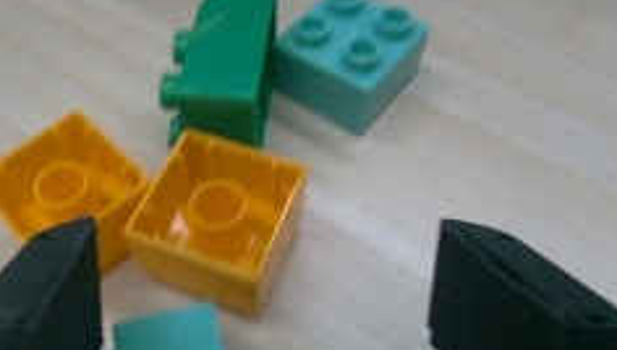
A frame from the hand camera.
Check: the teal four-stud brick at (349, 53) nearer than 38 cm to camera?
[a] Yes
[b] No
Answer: [a]
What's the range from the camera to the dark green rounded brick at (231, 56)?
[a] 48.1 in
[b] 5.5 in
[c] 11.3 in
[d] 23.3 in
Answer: [b]
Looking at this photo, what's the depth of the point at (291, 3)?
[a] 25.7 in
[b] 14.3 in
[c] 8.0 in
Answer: [c]
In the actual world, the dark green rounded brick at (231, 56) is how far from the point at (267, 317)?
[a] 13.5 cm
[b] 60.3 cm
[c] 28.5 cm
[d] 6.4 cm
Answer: [d]
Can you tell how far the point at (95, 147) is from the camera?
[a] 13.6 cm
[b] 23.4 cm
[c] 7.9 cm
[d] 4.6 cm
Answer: [a]
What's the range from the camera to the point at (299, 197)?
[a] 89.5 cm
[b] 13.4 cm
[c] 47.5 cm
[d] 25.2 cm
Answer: [b]
